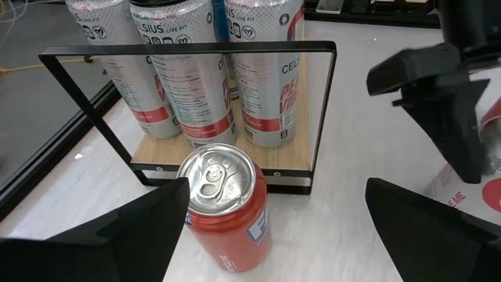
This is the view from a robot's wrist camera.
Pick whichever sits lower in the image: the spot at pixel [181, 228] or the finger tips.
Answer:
The spot at pixel [181, 228]
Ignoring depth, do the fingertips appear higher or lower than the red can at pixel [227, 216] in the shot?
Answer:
Higher
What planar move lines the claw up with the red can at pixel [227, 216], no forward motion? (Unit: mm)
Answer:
Left 25mm, down 38mm
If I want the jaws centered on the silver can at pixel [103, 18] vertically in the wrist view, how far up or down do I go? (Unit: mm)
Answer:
Up 79mm
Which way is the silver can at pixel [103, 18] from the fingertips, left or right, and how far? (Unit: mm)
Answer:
Left 121mm
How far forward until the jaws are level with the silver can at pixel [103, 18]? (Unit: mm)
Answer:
~109mm
